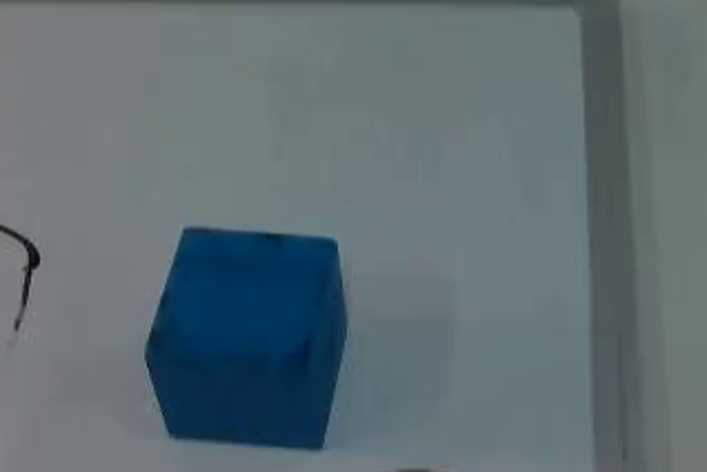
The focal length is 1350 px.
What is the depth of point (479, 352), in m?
0.47
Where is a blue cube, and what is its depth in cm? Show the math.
Location: (252, 319)
Edge pixels: (238, 441), (255, 232)
Apparent span = √((255 - 238)² + (441 - 232)²) = 210 px
Real span ≈ 6.7 cm
Depth = focal length × real span / apparent span = 1350 × 6.7 / 210 = 43.1 cm
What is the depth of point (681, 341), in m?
0.47
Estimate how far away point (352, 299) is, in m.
0.48
